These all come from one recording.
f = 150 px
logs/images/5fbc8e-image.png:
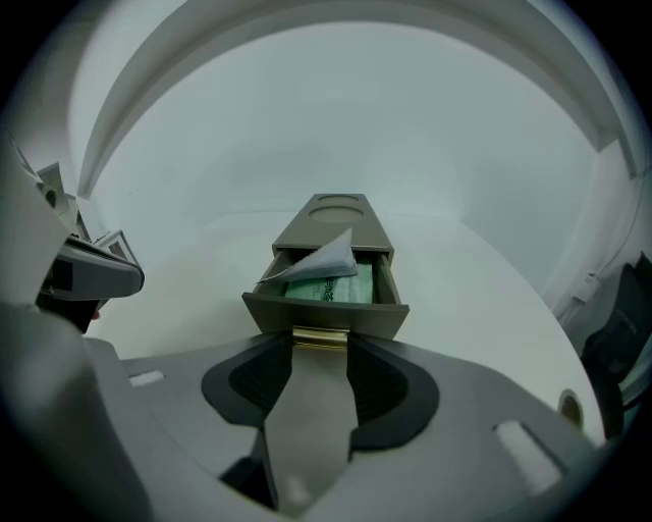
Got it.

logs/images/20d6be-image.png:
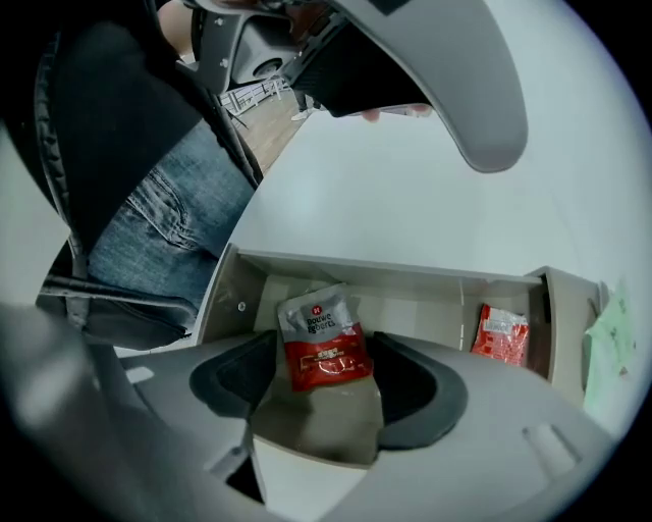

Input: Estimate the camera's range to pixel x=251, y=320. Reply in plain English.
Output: The range from the camera to pixel x=251, y=320 is 125 millimetres.
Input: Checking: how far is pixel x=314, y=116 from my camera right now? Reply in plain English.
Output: Pixel x=314, y=116 sits 286 millimetres from the camera.
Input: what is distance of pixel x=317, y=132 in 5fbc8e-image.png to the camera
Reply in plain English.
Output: The depth of pixel x=317, y=132 in 5fbc8e-image.png is 336 millimetres.
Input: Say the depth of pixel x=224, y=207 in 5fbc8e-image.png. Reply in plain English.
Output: Seen from the camera, pixel x=224, y=207 in 5fbc8e-image.png lies at a depth of 496 millimetres.
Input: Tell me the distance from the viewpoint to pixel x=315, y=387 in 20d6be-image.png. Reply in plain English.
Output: In camera coordinates, pixel x=315, y=387 in 20d6be-image.png has a depth of 102 millimetres.
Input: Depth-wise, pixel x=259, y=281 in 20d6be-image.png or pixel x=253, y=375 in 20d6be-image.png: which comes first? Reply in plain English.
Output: Between pixel x=253, y=375 in 20d6be-image.png and pixel x=259, y=281 in 20d6be-image.png, the nearer to the camera turns out to be pixel x=253, y=375 in 20d6be-image.png.
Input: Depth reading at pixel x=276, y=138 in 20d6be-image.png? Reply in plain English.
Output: From where the picture was taken, pixel x=276, y=138 in 20d6be-image.png is about 1671 millimetres away.
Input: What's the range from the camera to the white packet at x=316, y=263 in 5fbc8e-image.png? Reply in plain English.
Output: Along the camera's viewing axis, the white packet at x=316, y=263 in 5fbc8e-image.png is 117 millimetres out.
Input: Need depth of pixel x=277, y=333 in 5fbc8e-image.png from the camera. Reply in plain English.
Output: Pixel x=277, y=333 in 5fbc8e-image.png has a depth from the camera of 95 millimetres.
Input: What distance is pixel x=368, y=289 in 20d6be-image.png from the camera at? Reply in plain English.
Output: The image puts pixel x=368, y=289 in 20d6be-image.png at a depth of 123 millimetres.
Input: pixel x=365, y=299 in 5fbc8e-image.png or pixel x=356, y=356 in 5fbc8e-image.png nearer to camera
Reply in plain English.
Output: Checking pixel x=365, y=299 in 5fbc8e-image.png against pixel x=356, y=356 in 5fbc8e-image.png, the one with less depth is pixel x=356, y=356 in 5fbc8e-image.png.
